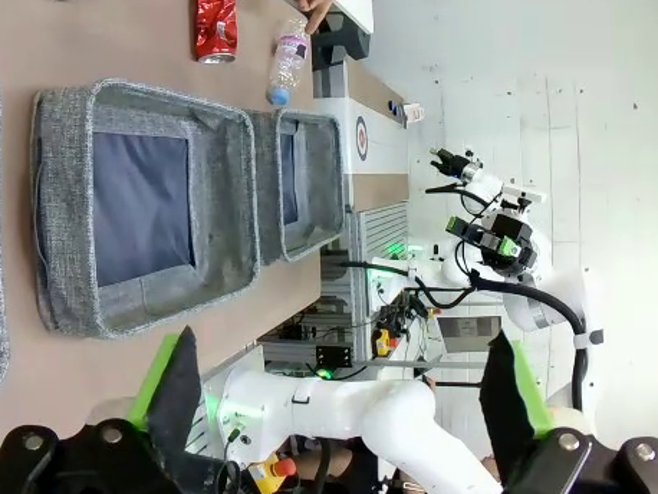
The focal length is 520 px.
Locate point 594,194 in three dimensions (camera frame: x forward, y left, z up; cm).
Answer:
(322.8, -180.8, 33.7)

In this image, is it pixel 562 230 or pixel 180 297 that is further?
pixel 562 230

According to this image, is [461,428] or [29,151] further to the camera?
[461,428]

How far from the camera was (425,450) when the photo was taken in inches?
32.57

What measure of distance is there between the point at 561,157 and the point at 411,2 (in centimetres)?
154.3

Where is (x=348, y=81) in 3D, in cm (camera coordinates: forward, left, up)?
(195.3, -7.7, 64.3)

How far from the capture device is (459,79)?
135.98 inches

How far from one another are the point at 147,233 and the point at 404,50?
11.142 ft

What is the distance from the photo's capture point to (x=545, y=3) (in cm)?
314.8

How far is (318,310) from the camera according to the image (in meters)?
2.199

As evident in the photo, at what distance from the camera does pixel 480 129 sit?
11.322ft

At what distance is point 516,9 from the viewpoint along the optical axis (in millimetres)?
3229

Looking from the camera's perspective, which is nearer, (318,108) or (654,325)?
(318,108)

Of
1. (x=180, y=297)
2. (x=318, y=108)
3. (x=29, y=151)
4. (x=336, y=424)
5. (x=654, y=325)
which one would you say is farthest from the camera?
(x=654, y=325)

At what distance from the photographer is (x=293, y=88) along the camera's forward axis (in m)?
0.920

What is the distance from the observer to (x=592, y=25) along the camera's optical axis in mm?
3051

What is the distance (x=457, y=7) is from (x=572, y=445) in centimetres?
380.8

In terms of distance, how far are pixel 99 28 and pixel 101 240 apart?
0.223 meters

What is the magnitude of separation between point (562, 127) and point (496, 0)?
1.007 m

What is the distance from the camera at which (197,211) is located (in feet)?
2.114

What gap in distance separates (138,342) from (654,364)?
12.217ft

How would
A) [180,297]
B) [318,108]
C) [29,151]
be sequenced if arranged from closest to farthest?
1. [29,151]
2. [180,297]
3. [318,108]

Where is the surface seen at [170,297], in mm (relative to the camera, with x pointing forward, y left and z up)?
(587, 184, -61)
